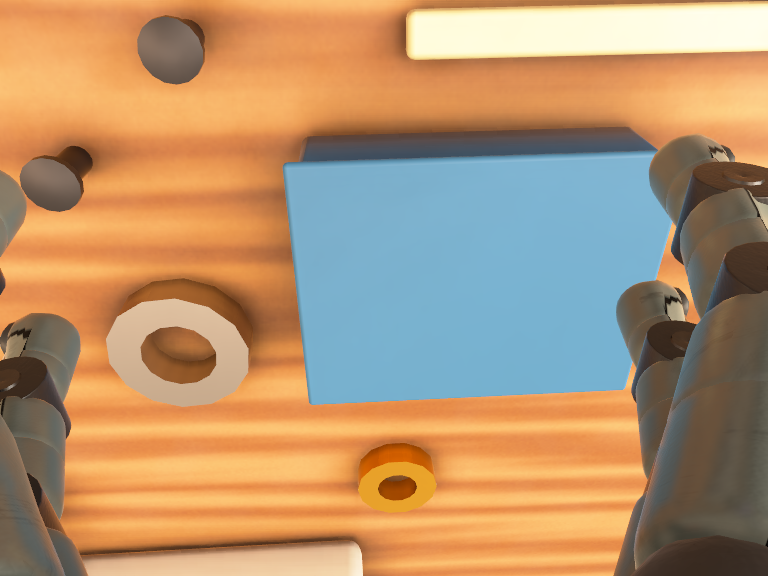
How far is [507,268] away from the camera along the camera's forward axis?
30.2 centimetres

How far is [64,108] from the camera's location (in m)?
0.30

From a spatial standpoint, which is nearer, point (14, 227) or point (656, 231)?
point (14, 227)

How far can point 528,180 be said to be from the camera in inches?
10.88

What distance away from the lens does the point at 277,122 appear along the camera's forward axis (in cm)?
31.0

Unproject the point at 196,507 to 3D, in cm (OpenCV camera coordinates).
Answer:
(-15.1, 17.7, 47.6)

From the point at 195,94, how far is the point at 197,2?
0.142 ft

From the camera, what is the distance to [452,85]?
305mm

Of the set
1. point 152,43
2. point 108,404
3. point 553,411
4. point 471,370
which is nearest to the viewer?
point 152,43

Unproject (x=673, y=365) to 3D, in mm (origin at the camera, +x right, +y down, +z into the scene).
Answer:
(58, 15, 118)

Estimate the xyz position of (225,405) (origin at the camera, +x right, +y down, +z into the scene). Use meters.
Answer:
(-0.112, 0.083, 0.417)

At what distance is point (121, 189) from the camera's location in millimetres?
325

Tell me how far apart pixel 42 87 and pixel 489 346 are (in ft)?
0.88

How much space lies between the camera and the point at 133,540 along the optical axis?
1.624ft

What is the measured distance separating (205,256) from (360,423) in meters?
0.17

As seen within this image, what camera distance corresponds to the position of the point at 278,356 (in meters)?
0.40

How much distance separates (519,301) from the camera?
314 mm

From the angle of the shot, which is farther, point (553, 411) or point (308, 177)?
point (553, 411)

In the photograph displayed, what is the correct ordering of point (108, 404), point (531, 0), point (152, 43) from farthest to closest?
point (108, 404)
point (531, 0)
point (152, 43)

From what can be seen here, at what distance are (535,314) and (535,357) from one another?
1.20 inches

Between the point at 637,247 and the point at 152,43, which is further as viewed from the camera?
the point at 637,247

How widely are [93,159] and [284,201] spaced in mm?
103

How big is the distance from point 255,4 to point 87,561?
45.6 centimetres
